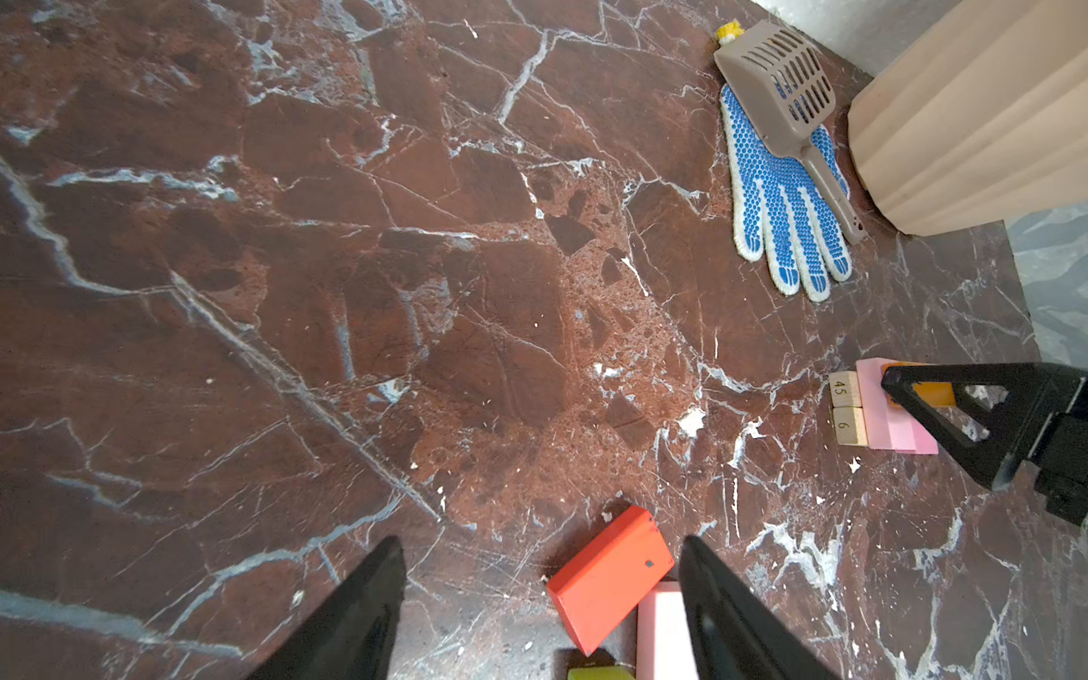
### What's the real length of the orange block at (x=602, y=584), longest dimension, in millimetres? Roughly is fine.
around 60 millimeters

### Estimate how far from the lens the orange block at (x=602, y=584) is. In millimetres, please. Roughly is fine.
around 176 millimeters

